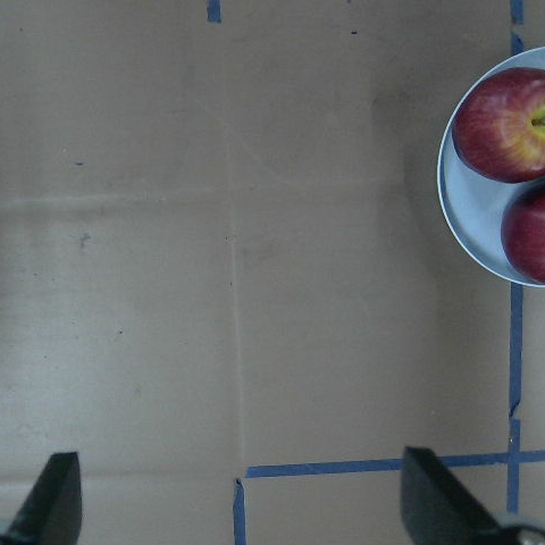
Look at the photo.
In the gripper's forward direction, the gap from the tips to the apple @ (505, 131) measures twenty-one centimetres.
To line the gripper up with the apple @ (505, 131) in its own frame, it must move thirteen centimetres up.
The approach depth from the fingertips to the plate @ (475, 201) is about twenty-seven centimetres.
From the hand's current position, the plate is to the right.
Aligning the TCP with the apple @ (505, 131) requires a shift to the right.
